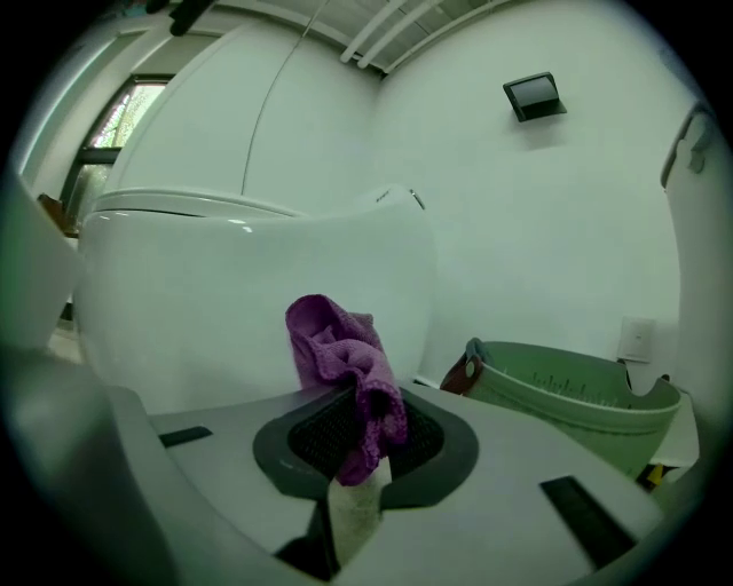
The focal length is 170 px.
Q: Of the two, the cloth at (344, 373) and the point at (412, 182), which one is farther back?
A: I think the point at (412, 182).
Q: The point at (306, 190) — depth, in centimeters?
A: Looks like 91.8 cm.
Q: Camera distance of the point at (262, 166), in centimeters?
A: Roughly 75.2 cm.
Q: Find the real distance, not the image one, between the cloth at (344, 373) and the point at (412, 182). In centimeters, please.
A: Around 84.0 cm.
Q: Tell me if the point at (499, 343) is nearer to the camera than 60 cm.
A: yes
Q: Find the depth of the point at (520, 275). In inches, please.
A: Around 13.8 in.
